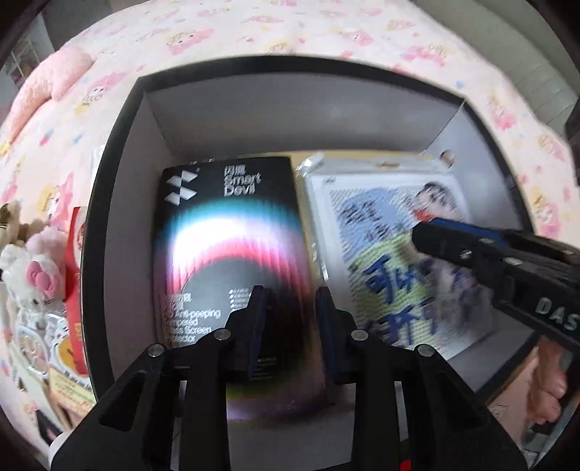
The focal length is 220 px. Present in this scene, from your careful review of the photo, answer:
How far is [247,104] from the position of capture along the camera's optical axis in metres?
0.147

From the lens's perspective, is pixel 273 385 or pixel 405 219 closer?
pixel 273 385

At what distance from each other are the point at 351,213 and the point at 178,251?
0.379 ft

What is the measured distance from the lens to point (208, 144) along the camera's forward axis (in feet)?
0.582

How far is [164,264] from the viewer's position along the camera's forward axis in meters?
0.125

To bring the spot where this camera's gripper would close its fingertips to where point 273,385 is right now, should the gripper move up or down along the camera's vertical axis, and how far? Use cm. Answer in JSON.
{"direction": "down", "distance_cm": 4.9}

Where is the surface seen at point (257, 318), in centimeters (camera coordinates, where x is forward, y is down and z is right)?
(9.2, 3.6, -1.3)

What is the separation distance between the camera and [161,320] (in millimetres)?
114

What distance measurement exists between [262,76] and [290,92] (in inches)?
1.00

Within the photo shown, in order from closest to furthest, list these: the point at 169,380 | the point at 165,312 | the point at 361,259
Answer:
the point at 169,380, the point at 165,312, the point at 361,259

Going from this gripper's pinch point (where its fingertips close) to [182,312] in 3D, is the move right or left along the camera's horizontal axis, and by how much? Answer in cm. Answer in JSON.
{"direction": "left", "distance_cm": 6.2}

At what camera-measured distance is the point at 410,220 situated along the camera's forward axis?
0.146m

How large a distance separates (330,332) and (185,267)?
0.091m

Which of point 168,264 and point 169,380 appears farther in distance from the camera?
point 168,264

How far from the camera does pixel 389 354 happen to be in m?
0.070

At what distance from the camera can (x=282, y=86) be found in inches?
5.34

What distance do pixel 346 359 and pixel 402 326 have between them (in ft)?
0.260

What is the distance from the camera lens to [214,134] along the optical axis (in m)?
0.169

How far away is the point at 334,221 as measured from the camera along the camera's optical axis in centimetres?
14.6

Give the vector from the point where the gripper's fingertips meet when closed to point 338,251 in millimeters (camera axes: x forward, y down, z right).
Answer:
(9, -25, 32)

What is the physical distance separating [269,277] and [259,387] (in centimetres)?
6.6

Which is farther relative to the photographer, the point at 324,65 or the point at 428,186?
the point at 428,186

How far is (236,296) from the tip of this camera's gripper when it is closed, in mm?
30

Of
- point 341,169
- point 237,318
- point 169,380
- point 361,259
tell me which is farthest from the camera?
point 341,169

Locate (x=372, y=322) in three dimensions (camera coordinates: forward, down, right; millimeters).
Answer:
(127, 54, 54)

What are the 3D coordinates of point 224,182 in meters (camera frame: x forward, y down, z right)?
(0.142, -0.036, -0.042)

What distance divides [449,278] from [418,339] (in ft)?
0.166
